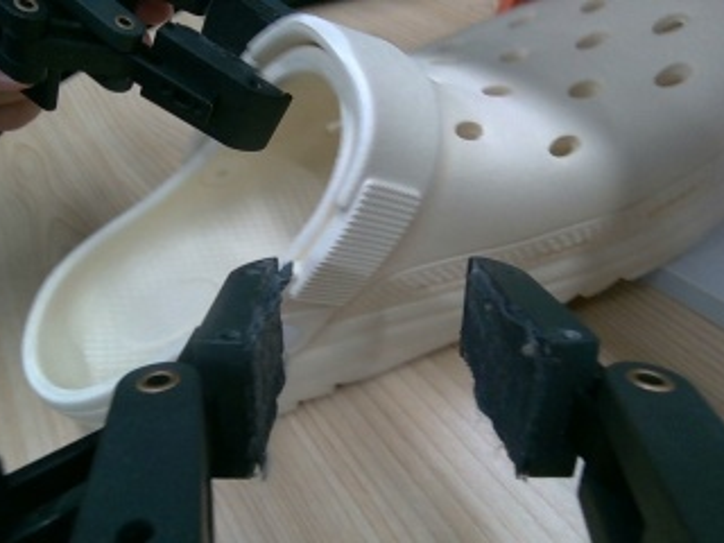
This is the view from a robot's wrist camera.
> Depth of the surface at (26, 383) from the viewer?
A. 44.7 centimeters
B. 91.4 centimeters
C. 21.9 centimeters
C
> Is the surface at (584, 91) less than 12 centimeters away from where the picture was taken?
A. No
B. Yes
A
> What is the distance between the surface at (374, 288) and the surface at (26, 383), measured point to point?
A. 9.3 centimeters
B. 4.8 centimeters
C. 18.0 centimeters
C
